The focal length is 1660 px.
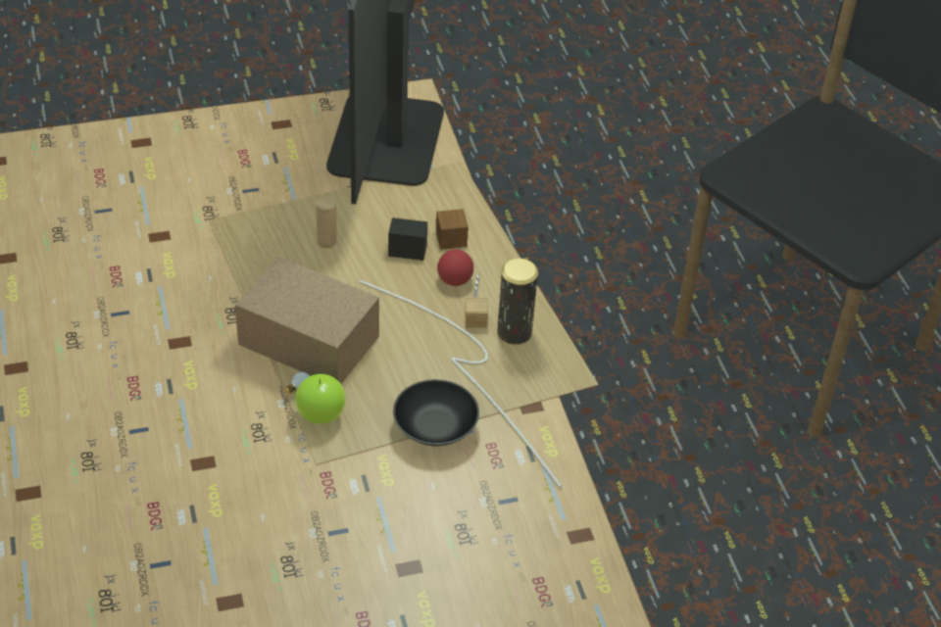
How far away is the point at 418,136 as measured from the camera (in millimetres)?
2781

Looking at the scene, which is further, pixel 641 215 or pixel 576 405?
pixel 641 215

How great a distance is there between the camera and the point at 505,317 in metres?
2.426

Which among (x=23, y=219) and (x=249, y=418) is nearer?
(x=249, y=418)

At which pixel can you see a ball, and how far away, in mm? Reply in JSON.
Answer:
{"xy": [455, 267], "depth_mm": 2505}

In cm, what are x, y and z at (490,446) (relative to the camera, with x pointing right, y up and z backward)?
(2.8, -18.7, -232.5)

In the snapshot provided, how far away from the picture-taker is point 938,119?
13.899ft

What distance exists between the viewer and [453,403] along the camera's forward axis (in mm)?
2364

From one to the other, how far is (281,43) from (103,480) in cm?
229.4

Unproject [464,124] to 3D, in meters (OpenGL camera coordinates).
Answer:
(-0.016, 0.472, -4.141)

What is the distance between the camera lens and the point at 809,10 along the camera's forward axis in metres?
4.555

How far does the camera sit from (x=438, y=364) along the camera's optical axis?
2.428 meters

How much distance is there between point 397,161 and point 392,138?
0.136 ft

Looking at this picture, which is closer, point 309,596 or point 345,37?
point 309,596

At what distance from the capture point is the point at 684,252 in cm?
384.4

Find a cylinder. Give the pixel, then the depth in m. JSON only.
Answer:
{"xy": [326, 221], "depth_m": 2.554}

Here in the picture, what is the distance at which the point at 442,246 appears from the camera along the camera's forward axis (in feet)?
8.521

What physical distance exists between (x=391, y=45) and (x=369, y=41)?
0.187 metres

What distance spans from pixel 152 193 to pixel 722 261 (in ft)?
5.236
